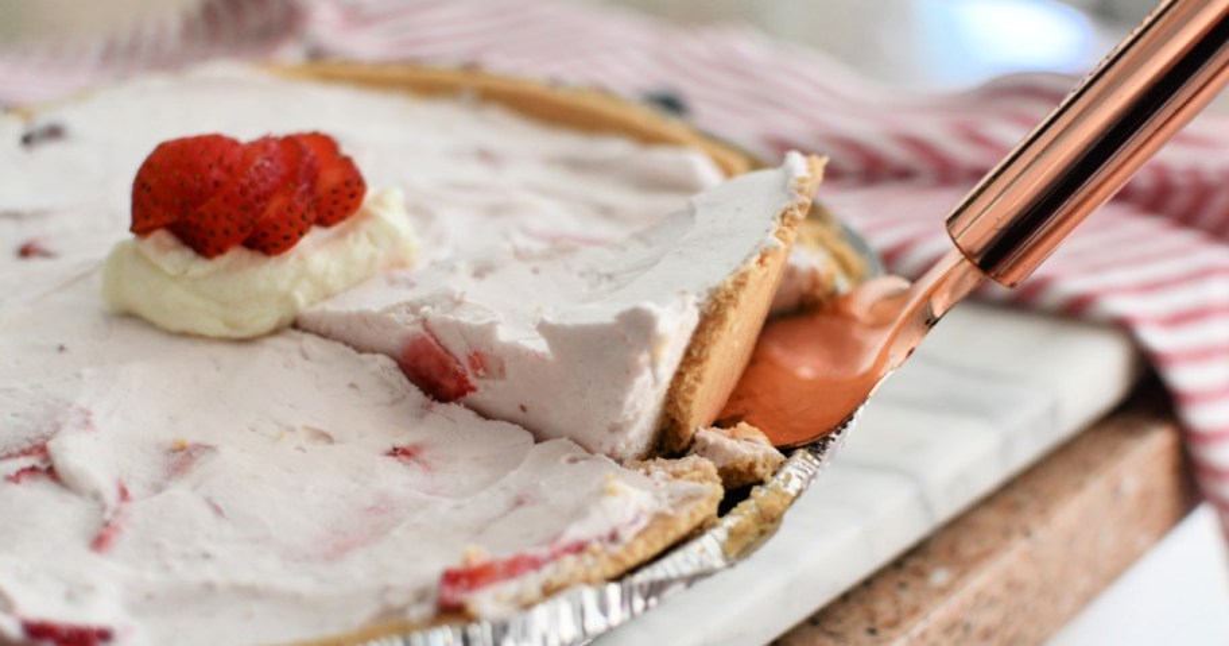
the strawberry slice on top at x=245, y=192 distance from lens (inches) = 14.0
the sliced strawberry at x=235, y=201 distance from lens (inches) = 13.9
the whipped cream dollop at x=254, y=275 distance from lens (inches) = 14.2
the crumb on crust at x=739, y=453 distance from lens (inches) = 13.0
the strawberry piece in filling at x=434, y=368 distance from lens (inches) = 13.6
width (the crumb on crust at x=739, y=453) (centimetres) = 1.5
